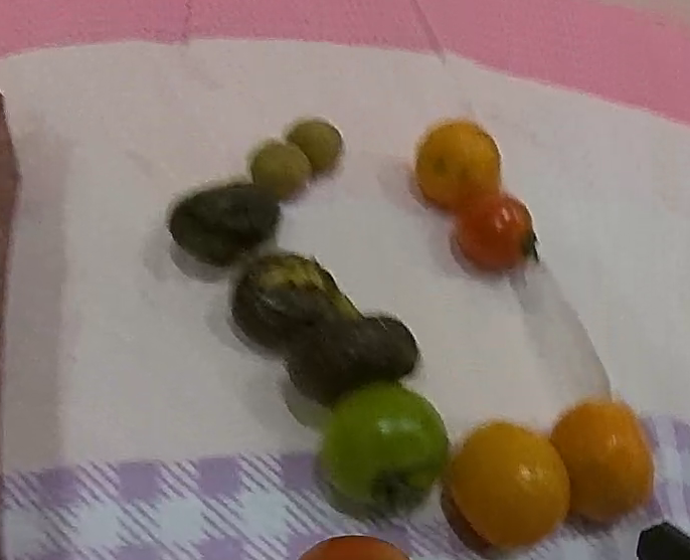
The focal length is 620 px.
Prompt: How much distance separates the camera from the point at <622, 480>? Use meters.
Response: Roughly 0.173 meters.

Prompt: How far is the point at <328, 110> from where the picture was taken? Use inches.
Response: Roughly 12.0 inches.

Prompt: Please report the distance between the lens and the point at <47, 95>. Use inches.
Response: Roughly 11.3 inches.

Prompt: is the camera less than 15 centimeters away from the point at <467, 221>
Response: No.

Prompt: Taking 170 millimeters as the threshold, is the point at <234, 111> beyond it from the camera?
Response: Yes.

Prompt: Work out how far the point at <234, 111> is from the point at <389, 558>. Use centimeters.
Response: Roughly 23.9 centimeters.

